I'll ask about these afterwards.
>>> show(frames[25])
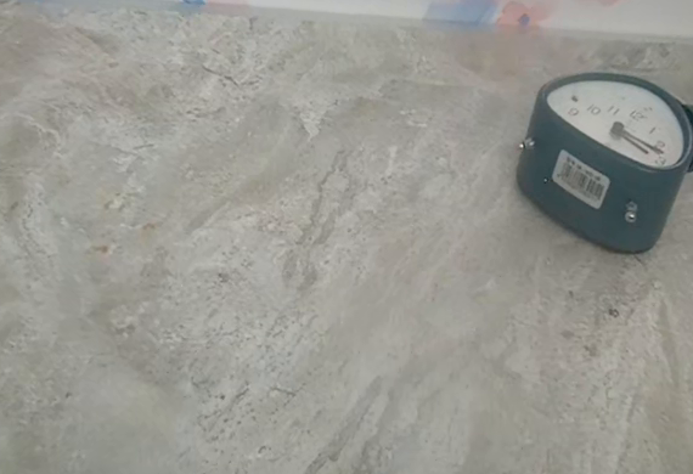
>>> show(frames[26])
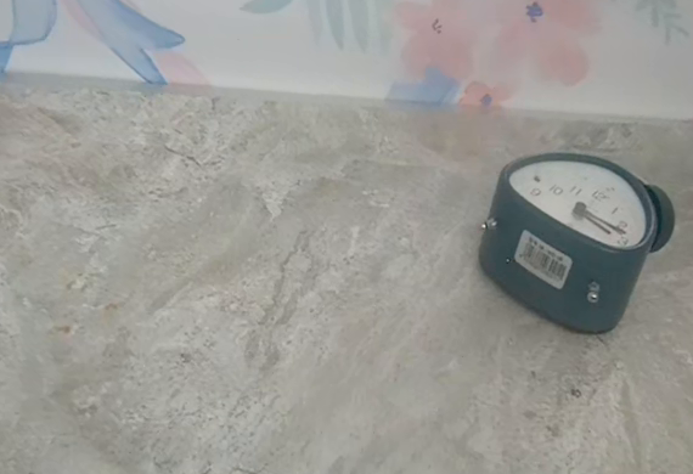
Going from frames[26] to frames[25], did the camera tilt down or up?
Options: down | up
down
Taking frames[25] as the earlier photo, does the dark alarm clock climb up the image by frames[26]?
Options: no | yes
no
